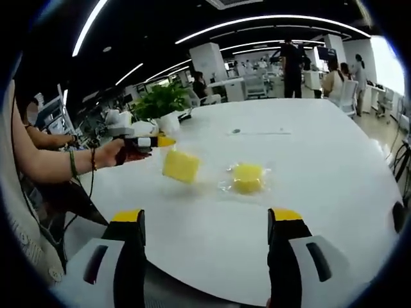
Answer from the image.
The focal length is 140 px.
Query: open gripper how much for the yellow silicone block at (180, 165)? (in centimeters)
Result: 9.2
Query: Which lies at a shorter distance from the camera: the potted plant at (168, 109) or the yellow silicone block at (180, 165)?
Result: yellow silicone block
Query: For this image, determine the depth of the disc at (236, 131). (in centimeters)
Result: 63.0
Query: how far is the yellow silicone block at (180, 165) from the disc at (236, 131) in real life
(in centimeters)
Result: 37.2
